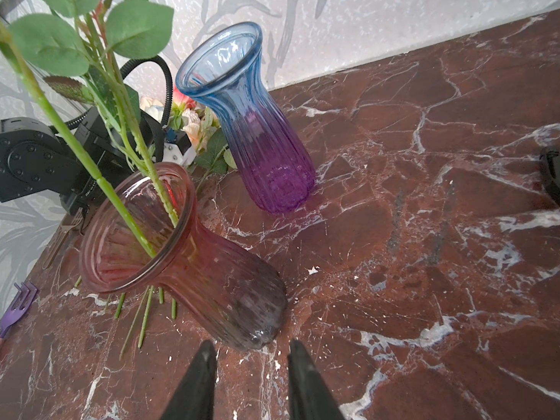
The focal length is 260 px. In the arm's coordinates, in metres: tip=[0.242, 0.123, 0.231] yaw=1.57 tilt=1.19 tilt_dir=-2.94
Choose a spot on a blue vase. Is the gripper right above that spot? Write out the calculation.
Blue vase: pixel (248, 123)
Where the gripper would land: (348, 397)
Offset right in the picture ≈ -0.027 m
Offset up in the picture ≈ 0.229 m
Picture right, in the arm's axes = (cos(yaw), sin(yaw)) = (cos(1.57), sin(1.57)) = (0.001, 1.000)
Picture up, in the arm's axes = (-sin(yaw), cos(yaw)) = (-1.000, 0.001)
Move = offset right × picture right + offset up × picture up = -0.027 × (0.001, 1.000) + 0.229 × (-1.000, 0.001) = (-0.229, -0.027) m
New position = tip + move = (0.242, 0.123) + (-0.229, -0.027) = (0.013, 0.096) m
Length of the move = √((-0.229)² + (-0.027)²) = 0.231 m
Lined up (within 0.02 m)? 0.231 ≥ 0.02, so no
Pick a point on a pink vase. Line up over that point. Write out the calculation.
Pink vase: pixel (192, 251)
Where the gripper would land: (348, 397)
Offset right in the picture ≈ -0.059 m
Offset up in the picture ≈ 0.072 m
Picture right, in the arm's axes = (cos(yaw), sin(yaw)) = (cos(1.57), sin(1.57)) = (0.001, 1.000)
Picture up, in the arm's axes = (-sin(yaw), cos(yaw)) = (-1.000, 0.001)
Move = offset right × picture right + offset up × picture up = -0.059 × (0.001, 1.000) + 0.072 × (-1.000, 0.001) = (-0.072, -0.059) m
New position = tip + move = (0.242, 0.123) + (-0.072, -0.059) = (0.170, 0.064) m
Length of the move = √((-0.072)² + (-0.059)²) = 0.093 m
Lined up before the move (within 0.02 m)? 0.093 ≥ 0.02, so no
